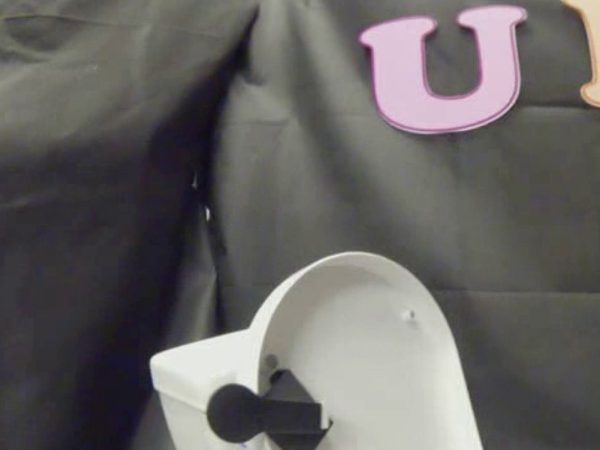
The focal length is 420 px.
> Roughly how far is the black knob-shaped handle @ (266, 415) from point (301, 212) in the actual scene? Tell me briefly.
Looks like 568 millimetres.
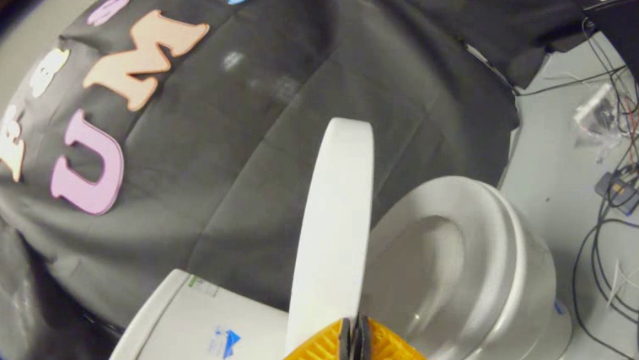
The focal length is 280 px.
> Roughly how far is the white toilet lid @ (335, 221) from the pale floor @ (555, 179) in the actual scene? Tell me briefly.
Looks like 699 millimetres.
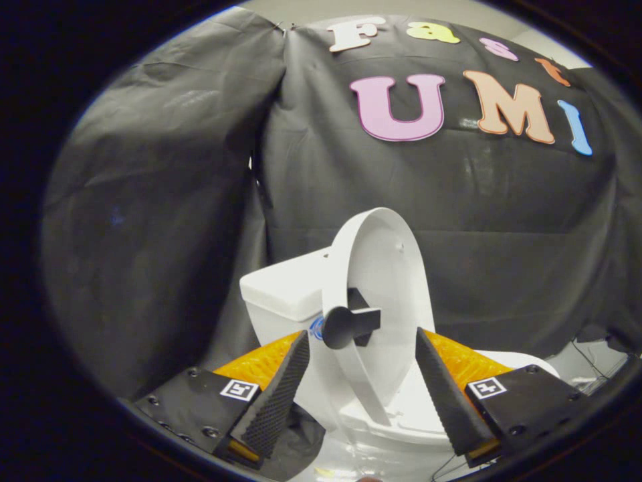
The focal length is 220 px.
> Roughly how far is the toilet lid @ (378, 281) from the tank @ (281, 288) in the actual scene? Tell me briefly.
Looks like 186 millimetres.
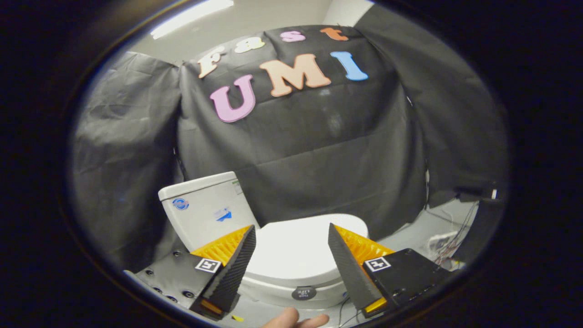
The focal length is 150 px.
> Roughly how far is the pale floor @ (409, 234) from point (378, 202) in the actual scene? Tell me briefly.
Looks like 319 millimetres.
